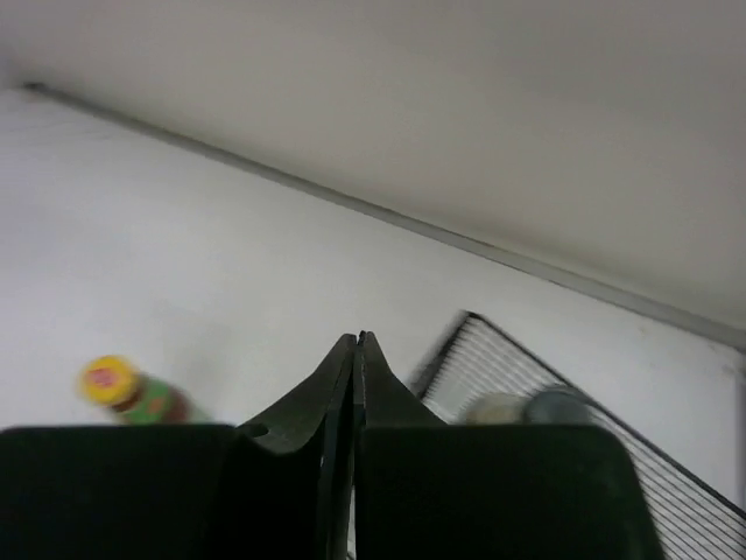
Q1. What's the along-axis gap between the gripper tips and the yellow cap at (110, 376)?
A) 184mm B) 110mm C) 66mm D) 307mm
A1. C

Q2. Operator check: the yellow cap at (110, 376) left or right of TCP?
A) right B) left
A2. B

